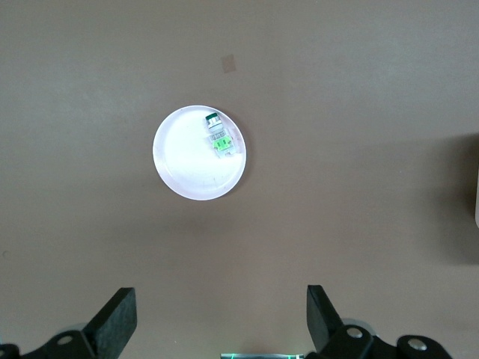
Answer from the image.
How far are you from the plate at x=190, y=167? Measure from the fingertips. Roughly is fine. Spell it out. Forty-four centimetres
